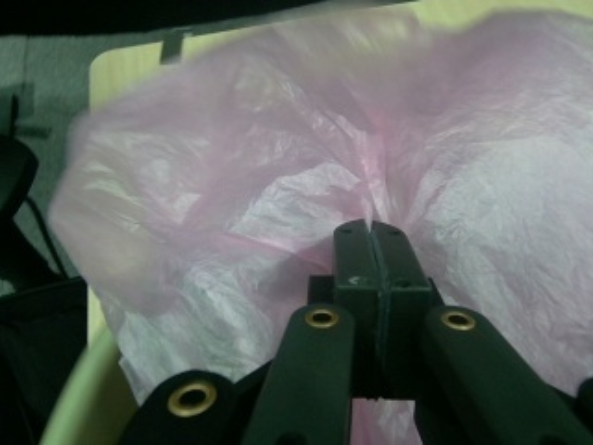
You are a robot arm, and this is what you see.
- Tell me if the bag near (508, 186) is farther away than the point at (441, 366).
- yes
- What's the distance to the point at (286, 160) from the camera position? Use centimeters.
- 15.7 centimeters
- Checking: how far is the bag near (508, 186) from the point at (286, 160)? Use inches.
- 3.3 inches
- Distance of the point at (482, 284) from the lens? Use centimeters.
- 12.1 centimeters
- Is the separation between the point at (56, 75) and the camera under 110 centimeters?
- no
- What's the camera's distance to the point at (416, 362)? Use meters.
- 0.078 meters
